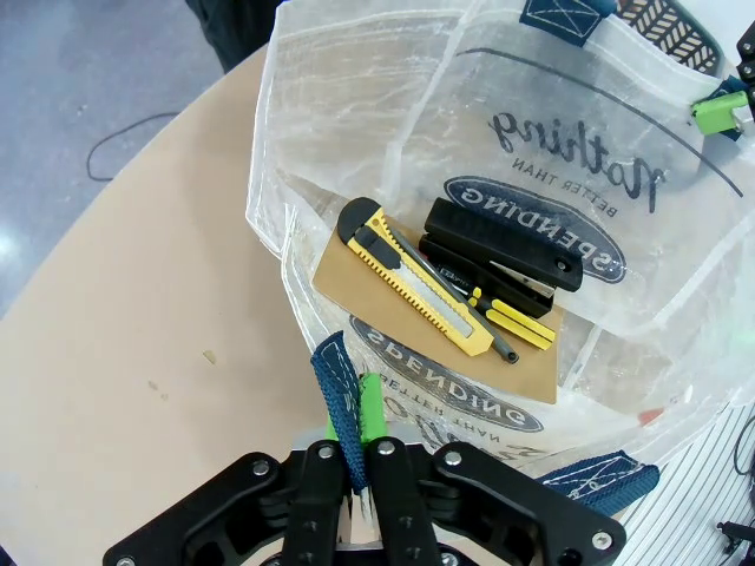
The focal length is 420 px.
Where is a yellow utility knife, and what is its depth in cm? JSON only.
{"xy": [366, 232], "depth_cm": 21.3}
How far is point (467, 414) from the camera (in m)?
0.194
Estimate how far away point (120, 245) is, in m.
0.334
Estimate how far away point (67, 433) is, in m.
0.309
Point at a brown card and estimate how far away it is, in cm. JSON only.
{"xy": [345, 277], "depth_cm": 20.4}
